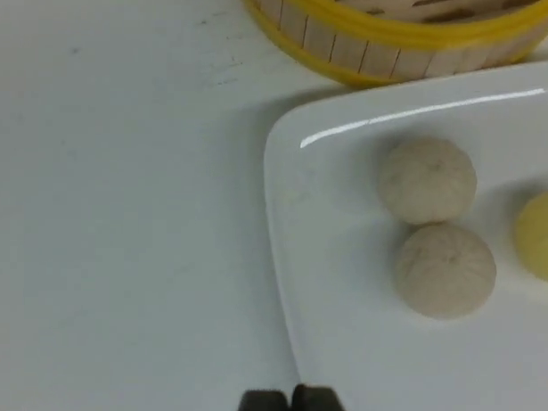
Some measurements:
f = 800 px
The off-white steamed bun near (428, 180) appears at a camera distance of 42.2 cm.
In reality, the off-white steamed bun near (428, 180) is 5.1 cm wide.
